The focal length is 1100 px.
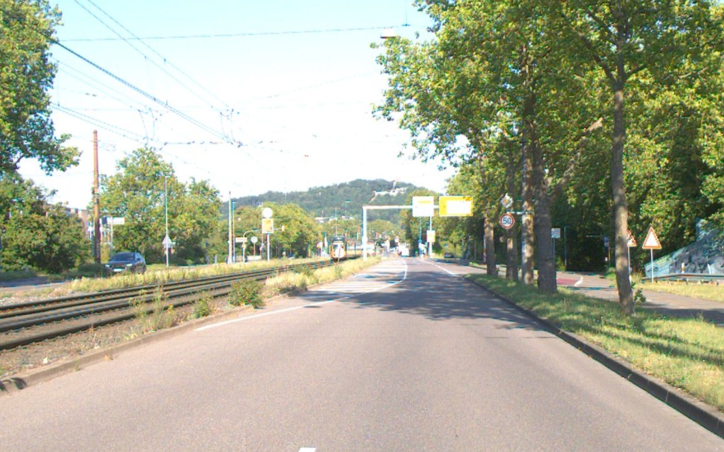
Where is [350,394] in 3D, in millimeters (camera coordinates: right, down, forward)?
(-122, 1733, 11915)

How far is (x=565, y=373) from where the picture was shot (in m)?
14.3

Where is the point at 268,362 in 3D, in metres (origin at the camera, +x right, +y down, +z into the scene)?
(-1.28, 1.79, 15.30)

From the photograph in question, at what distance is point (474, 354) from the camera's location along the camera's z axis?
16842 mm

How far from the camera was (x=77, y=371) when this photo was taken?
14010 millimetres

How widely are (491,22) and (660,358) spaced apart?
1941 centimetres

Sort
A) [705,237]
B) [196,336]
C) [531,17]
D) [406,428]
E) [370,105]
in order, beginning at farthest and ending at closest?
[705,237], [370,105], [531,17], [196,336], [406,428]

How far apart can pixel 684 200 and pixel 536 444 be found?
59.7 m

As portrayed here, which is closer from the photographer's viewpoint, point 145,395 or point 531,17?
point 145,395

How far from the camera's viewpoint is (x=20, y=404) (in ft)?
36.3

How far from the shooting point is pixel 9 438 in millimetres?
9132

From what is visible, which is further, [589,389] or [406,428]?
[589,389]

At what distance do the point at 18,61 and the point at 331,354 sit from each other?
164 feet

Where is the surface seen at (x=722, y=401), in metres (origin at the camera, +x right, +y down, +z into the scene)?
(3.38, 1.57, 10.08)

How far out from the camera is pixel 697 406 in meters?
10.4

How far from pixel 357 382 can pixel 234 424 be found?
11.2 ft

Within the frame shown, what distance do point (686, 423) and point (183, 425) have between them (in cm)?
455

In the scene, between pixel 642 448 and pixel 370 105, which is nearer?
pixel 642 448

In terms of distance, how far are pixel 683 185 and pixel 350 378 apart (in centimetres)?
5782

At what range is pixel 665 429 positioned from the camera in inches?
381

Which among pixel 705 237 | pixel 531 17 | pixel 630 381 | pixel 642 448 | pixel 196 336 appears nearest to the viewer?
pixel 642 448

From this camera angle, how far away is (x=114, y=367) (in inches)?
578

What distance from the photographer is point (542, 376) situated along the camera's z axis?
1384cm
